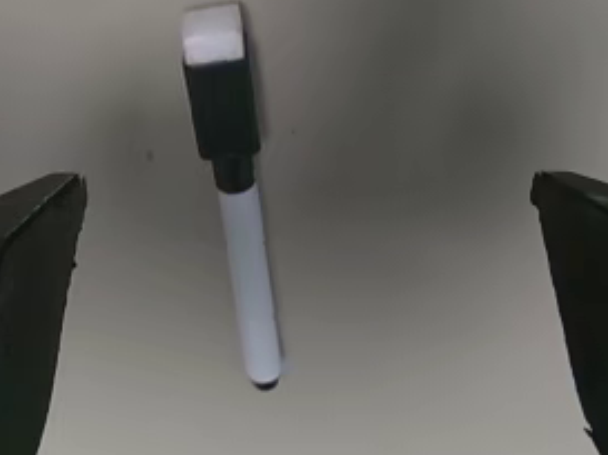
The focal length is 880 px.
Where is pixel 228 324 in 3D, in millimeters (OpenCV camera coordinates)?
(-18, 23, 211)

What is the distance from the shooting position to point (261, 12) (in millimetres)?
154

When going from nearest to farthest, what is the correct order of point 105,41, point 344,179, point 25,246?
point 25,246
point 105,41
point 344,179

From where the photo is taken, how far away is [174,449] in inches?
9.59

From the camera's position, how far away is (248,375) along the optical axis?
8.84 inches

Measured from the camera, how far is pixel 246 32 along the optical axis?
0.514ft

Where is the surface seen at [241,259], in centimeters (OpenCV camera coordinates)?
(-1.4, 0.7, 19.2)

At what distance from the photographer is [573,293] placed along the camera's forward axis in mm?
118

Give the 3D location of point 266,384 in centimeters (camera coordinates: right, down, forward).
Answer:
(-1.0, 3.9, 22.7)

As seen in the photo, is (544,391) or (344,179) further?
(544,391)

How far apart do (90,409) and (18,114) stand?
0.094 meters

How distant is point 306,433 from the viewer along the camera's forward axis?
9.60 inches

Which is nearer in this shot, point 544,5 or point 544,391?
point 544,5

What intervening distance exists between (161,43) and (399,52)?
1.74 inches

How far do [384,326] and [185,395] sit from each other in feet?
0.178

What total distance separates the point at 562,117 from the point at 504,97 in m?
0.014

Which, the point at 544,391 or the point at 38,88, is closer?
the point at 38,88

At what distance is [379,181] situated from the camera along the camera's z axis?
18.5cm

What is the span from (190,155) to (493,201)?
0.066 m

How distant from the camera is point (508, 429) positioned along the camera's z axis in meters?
0.251

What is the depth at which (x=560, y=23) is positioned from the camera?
0.534ft

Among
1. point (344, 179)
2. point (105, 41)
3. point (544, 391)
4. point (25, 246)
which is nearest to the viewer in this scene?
point (25, 246)

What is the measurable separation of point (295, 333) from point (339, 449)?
5.1cm
